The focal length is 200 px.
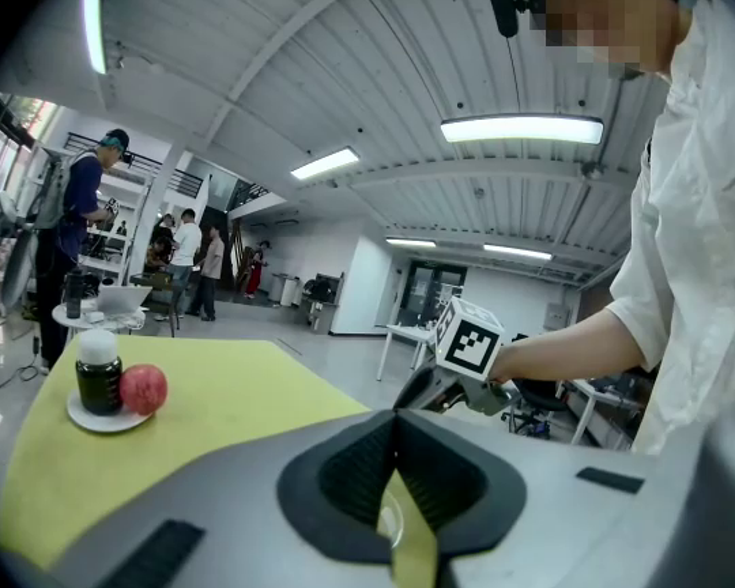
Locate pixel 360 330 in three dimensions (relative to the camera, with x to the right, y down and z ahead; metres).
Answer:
(-0.157, 0.719, 4.045)

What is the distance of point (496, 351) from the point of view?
19.3 centimetres

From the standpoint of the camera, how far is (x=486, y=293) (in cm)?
359.4

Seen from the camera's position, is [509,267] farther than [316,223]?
No

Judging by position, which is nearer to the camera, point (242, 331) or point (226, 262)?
point (242, 331)

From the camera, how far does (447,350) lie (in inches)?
8.01

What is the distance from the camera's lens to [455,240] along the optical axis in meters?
3.218

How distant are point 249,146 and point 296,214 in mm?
2139

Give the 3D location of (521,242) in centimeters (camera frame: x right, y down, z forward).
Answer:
(232.7, -83.2, 259.2)

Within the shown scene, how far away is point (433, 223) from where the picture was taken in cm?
328.1

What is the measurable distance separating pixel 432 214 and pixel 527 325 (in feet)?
8.903

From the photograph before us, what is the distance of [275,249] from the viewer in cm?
476.4

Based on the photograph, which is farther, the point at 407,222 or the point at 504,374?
the point at 407,222

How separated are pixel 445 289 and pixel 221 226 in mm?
5273

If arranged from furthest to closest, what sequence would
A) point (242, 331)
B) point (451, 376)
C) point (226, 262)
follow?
point (226, 262)
point (242, 331)
point (451, 376)

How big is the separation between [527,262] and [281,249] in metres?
5.114

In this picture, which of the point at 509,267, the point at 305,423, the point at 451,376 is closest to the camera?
the point at 451,376

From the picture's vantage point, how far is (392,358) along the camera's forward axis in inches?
129.66

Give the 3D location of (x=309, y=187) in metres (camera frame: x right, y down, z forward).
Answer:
(-0.953, -1.728, 3.135)

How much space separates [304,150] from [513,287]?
4.071 metres

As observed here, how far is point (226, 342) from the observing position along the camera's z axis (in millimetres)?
554

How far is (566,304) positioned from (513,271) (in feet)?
4.095

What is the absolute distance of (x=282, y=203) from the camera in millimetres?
3869
